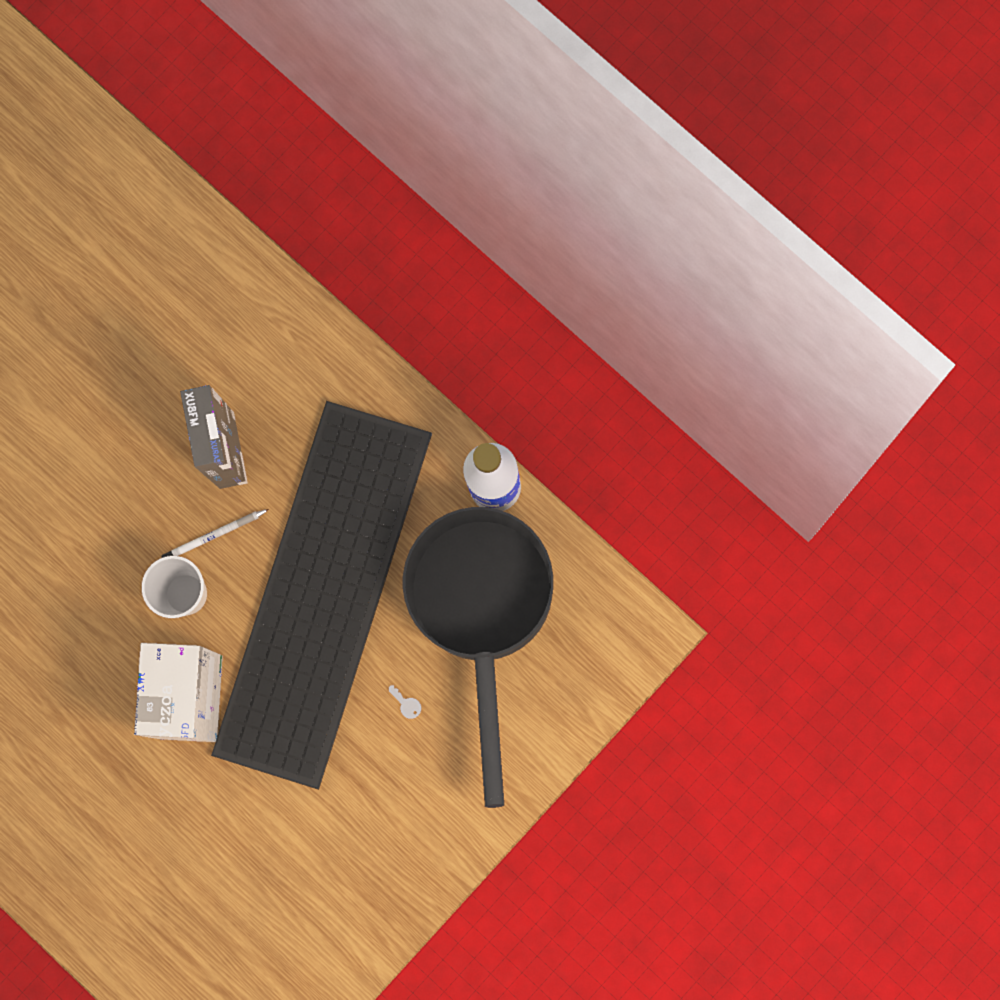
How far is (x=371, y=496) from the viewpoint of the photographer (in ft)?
8.84

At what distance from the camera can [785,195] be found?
11.391 ft

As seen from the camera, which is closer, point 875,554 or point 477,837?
point 477,837

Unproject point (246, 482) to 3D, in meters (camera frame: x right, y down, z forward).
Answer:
(-0.297, -0.020, 2.712)

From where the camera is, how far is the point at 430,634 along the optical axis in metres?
2.68

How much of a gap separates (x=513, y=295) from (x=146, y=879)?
3.855ft

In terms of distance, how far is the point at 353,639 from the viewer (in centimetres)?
267.4

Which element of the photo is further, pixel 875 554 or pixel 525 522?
pixel 875 554

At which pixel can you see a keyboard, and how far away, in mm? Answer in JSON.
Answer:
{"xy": [322, 595], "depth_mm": 2682}

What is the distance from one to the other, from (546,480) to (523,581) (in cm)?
75.2

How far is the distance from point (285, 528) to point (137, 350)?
281 millimetres

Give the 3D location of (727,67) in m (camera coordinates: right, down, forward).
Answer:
(0.344, -0.654, 3.502)

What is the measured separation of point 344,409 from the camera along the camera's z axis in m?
2.71

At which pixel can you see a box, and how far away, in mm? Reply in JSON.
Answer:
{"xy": [178, 692], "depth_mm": 2527}

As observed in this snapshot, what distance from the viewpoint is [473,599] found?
268.8 centimetres

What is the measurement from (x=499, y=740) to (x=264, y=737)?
287 mm

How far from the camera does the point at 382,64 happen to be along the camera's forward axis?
2885mm

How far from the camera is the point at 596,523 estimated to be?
11.211ft

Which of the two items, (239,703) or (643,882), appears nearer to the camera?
(239,703)
